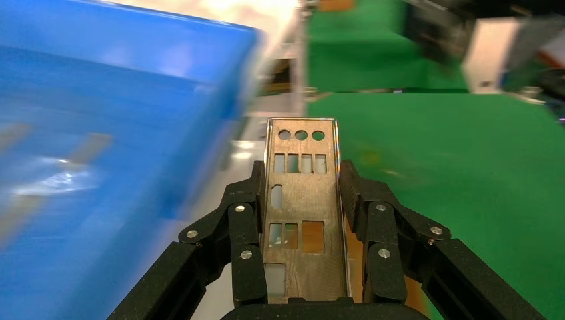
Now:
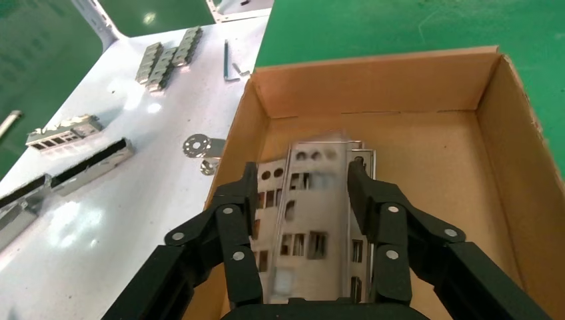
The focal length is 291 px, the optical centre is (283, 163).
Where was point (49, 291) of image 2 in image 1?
out of view
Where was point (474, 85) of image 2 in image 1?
hidden
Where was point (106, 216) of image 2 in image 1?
hidden
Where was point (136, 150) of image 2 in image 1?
hidden
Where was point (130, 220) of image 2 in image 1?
hidden
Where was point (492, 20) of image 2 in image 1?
[421, 189]
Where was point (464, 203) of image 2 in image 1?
hidden
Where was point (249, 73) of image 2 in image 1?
hidden
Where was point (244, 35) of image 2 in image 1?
hidden
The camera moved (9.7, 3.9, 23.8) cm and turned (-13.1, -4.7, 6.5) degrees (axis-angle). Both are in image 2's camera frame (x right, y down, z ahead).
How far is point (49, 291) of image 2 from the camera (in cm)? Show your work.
Match in image 1: out of view, so can't triangulate
Depth by eye ≈ 35.8 cm
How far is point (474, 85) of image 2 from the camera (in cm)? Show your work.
Match in image 1: hidden, so can't triangulate
Depth by eye ≈ 21.0 cm
